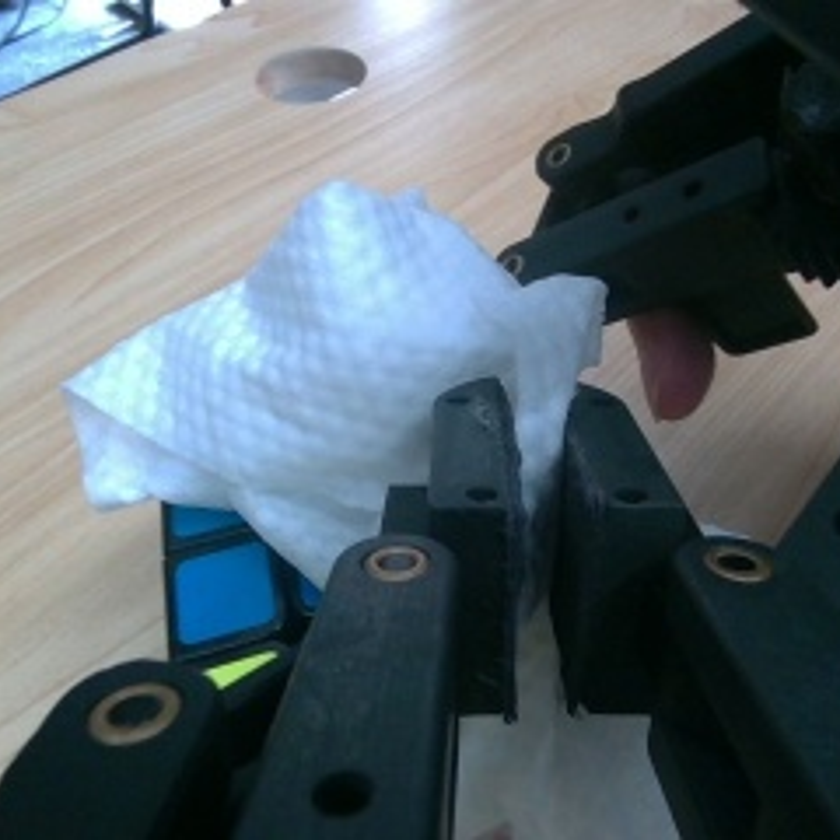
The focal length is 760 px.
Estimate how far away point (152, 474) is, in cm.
11.4
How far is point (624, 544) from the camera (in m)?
0.074
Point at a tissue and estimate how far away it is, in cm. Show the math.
Pixel: (253, 411)
Edges: (270, 544), (391, 197)
Span in the image = √((391 − 270)² + (544 − 197)²) = 367 px
Actual span ≈ 5.0 cm
Distance = focal length × actual span ÷ span in the image = 760 × 5.0 ÷ 367 = 10.4 cm
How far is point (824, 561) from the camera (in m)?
0.085
